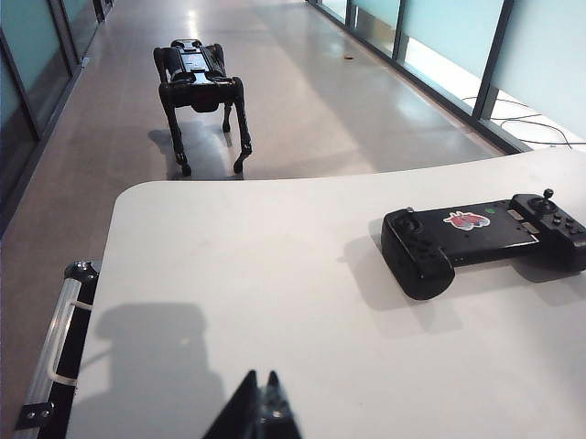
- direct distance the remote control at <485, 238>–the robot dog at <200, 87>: 1.39 metres
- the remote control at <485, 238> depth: 0.45 metres
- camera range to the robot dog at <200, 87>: 1.59 metres
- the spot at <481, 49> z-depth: 2.28 metres
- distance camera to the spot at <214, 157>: 2.05 metres
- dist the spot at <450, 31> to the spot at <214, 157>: 1.64 metres
